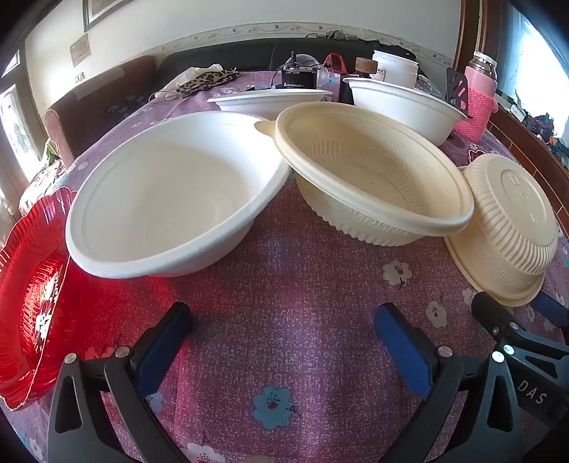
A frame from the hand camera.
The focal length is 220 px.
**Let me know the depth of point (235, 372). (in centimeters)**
9.3 cm.

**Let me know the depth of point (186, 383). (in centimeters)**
8.7 cm.

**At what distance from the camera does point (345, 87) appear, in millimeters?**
258 mm.

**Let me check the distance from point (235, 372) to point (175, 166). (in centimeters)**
16.3 cm.

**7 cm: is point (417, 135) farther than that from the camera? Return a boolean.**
True

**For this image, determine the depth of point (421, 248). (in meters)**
0.138 m.

